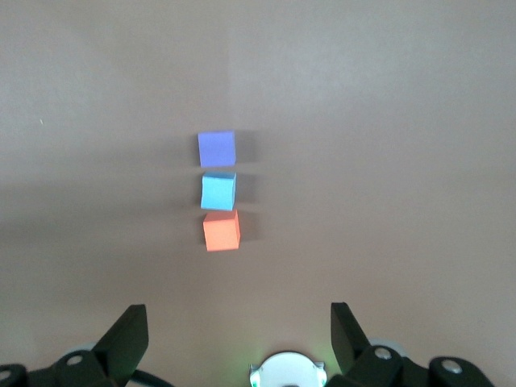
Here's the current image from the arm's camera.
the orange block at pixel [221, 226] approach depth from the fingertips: 43.4 centimetres.
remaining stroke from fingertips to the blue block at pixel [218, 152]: 41.2 centimetres.
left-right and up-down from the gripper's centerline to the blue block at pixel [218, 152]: 6.1 centimetres to the left, 8.8 centimetres up.
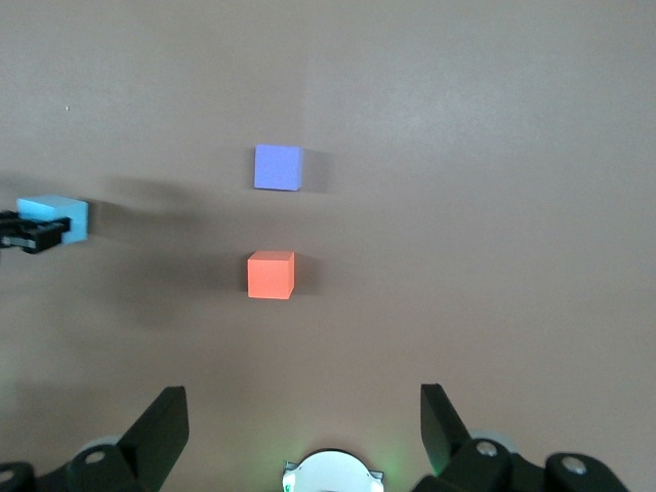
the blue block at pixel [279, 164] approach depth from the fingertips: 41.2 centimetres.
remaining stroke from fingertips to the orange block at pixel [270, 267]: 42.8 centimetres.
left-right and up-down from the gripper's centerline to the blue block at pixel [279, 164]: 5.7 centimetres to the left, 13.0 centimetres up.
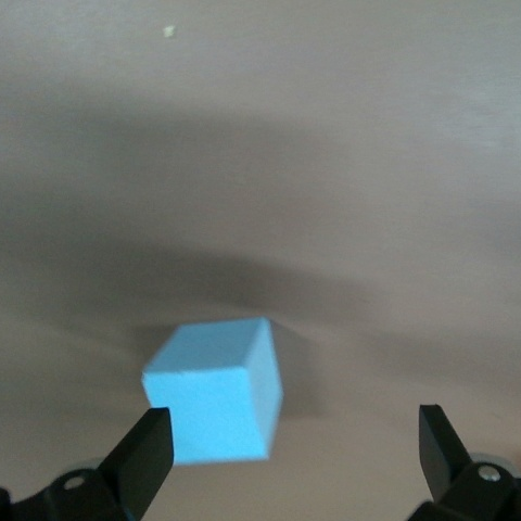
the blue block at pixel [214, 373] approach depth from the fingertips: 5.0 centimetres.
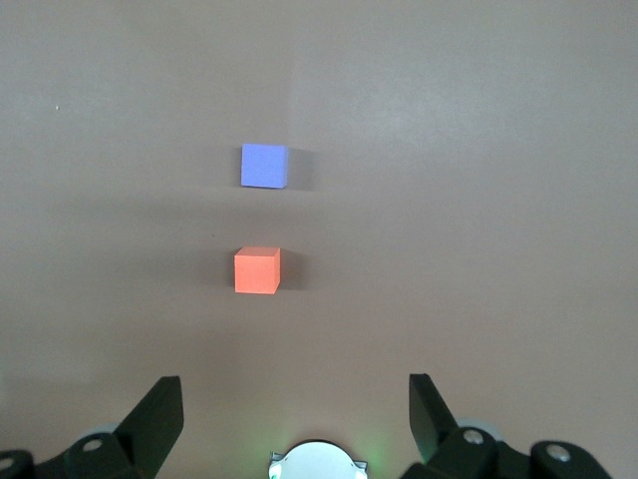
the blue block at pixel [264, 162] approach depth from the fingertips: 41.2 centimetres.
